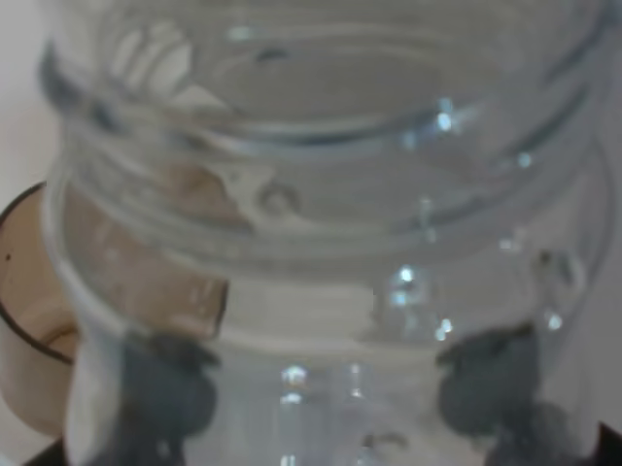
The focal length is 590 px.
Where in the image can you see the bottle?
(322, 193)

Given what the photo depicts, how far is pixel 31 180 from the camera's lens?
27.2 centimetres

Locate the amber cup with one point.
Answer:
(30, 321)

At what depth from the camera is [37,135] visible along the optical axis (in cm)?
28.4
